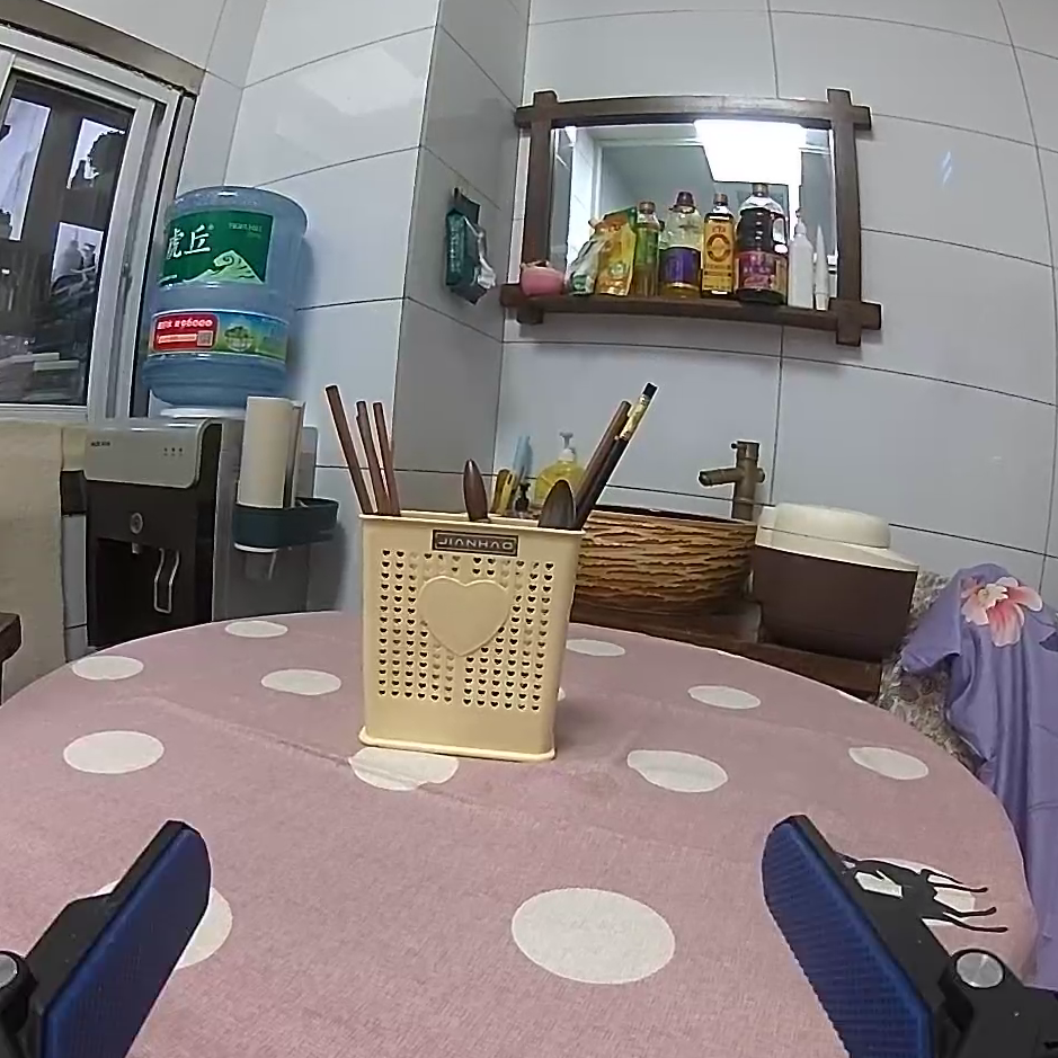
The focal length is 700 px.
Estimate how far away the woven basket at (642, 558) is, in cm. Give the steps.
Real span: about 14.0 cm
Edge pixels: (659, 609), (671, 513)
Span in the image = sqrt((671 - 659)^2 + (609 - 513)^2) = 97 px
Distance = focal length * real span / span in the image = 700 * 14.0 / 97 = 101.0 cm
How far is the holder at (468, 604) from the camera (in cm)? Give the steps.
Real span: about 12.9 cm
Edge pixels: (363, 627), (563, 643)
Span in the image = sqrt((563 - 363)^2 + (643 - 627)^2) = 201 px
Distance = focal length * real span / span in the image = 700 * 12.9 / 201 = 44.9 cm
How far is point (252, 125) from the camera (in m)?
1.14
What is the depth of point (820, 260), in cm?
106.2
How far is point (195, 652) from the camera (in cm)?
63.2
